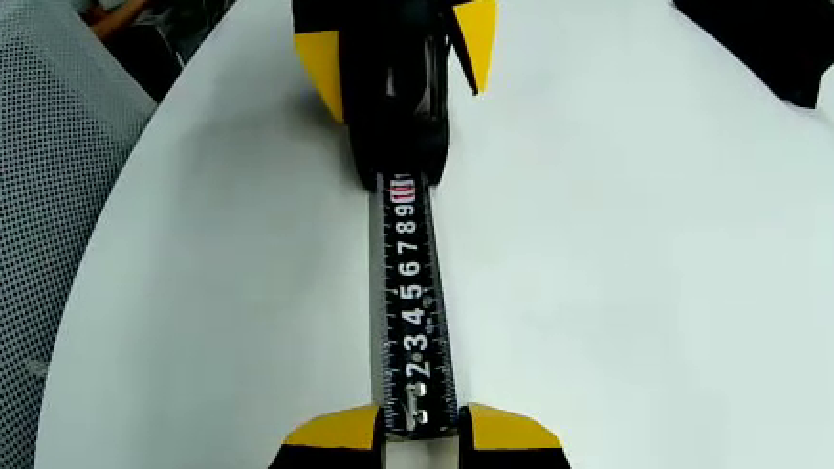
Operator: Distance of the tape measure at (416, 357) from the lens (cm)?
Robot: Approximately 13.1 centimeters.
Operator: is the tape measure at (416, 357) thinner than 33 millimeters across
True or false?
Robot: True.
